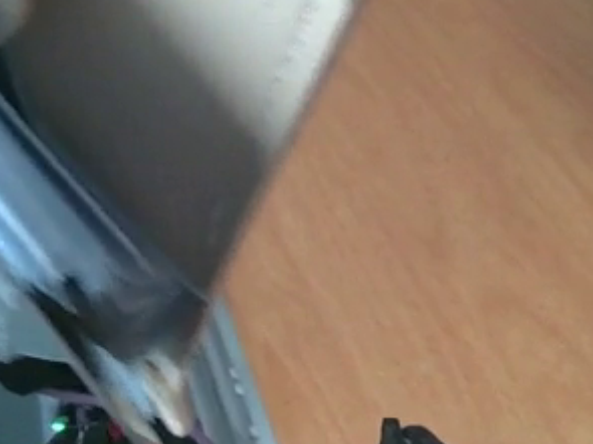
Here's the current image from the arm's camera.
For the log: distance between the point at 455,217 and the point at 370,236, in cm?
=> Approximately 5.5 cm
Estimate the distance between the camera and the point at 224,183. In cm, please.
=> Approximately 8.4 cm
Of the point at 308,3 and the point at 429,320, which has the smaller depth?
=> The point at 308,3
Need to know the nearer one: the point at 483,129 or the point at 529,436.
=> The point at 529,436
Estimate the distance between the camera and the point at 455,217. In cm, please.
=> Approximately 44.8 cm
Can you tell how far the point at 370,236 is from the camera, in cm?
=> Approximately 47.8 cm
